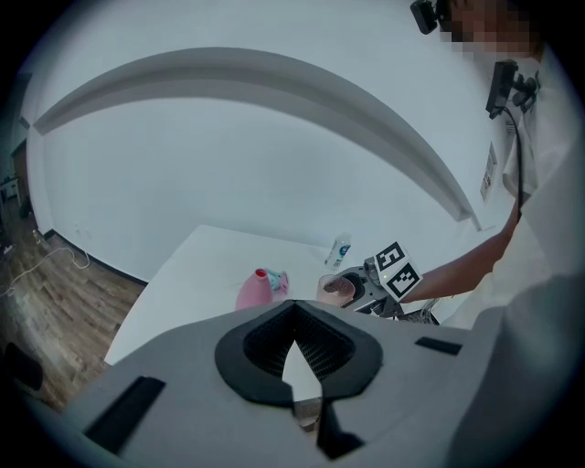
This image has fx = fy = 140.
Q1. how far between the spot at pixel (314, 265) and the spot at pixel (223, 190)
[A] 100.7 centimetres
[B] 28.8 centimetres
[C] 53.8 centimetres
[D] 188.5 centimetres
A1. C

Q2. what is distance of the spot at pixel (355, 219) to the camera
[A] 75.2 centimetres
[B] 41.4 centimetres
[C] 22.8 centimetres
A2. A

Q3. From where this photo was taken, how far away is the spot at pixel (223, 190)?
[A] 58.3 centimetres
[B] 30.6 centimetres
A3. A

